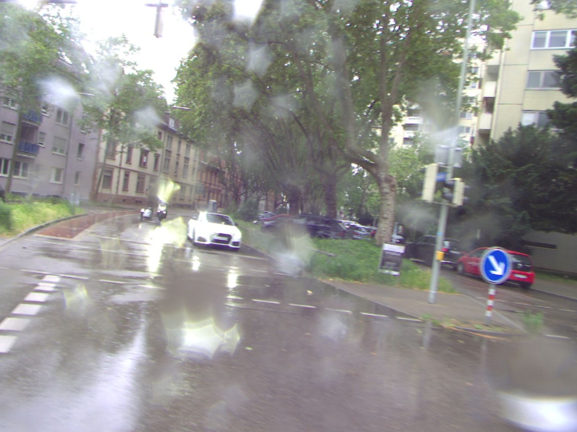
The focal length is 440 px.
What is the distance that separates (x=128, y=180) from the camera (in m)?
54.2

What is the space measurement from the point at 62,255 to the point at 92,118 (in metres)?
32.4

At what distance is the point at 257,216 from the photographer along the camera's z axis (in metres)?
33.9

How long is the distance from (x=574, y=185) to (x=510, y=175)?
10.2 ft

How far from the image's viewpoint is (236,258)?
14619 mm

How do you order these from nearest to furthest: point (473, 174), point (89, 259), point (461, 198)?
point (89, 259) → point (461, 198) → point (473, 174)

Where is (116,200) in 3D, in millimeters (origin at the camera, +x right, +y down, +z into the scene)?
(-20925, -1795, 51557)

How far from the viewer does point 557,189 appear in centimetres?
2618

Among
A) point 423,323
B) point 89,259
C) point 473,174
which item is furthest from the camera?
point 473,174

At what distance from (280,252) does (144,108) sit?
2891cm

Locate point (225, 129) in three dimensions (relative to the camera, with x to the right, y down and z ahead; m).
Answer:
(-6.01, -7.93, 41.15)

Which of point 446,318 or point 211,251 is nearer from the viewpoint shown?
point 446,318

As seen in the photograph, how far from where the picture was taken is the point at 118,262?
9915mm

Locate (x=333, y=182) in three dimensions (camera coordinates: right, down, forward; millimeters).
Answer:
(2616, -1900, 25871)

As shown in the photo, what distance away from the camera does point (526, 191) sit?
25633 millimetres

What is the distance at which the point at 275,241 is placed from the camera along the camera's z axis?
17887mm

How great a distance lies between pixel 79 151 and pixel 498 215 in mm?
38689

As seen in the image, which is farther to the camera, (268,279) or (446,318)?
(268,279)

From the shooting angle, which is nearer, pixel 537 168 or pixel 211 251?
pixel 211 251

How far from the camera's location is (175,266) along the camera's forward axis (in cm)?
1072

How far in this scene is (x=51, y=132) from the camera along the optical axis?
39340mm

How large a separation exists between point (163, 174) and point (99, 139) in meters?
24.6

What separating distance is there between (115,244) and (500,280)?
1038 cm
